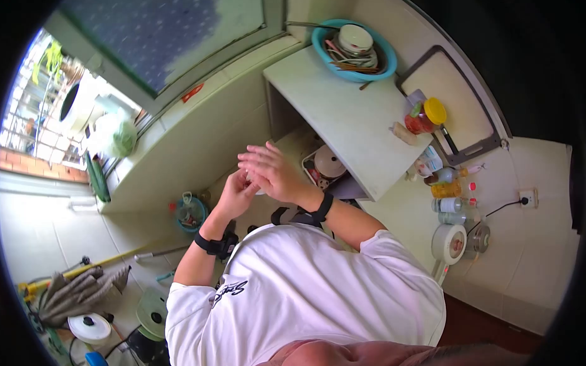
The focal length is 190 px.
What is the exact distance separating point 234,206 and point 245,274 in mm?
134

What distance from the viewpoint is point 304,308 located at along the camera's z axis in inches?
8.74

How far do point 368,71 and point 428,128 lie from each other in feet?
0.925

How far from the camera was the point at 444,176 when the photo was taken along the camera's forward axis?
1.961 ft

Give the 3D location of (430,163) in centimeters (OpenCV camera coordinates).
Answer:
(55.5, -8.1, 63.6)

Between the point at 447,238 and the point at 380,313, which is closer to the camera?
the point at 380,313

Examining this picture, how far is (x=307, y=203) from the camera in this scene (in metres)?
0.407

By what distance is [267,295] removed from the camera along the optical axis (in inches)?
9.97

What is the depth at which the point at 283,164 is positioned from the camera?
0.393 metres

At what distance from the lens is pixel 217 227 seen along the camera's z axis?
368 mm

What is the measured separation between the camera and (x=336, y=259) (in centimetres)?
30.4

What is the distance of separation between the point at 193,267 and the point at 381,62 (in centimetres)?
83.3

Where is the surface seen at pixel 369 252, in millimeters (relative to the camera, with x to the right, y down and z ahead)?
(149, 135, 338)

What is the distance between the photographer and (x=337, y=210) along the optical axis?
15.74 inches

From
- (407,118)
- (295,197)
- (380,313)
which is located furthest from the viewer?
(407,118)

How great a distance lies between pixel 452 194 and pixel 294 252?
724mm

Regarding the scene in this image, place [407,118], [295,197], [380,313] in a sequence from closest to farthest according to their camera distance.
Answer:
[380,313] < [295,197] < [407,118]

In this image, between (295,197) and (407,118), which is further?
(407,118)

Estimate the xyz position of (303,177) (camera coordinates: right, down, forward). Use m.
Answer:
(0.071, -0.035, 1.358)

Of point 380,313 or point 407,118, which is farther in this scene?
point 407,118

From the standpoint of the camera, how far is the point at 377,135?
1.937 feet

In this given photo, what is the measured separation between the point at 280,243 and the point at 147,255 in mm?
699

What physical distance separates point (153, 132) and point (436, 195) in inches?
47.04
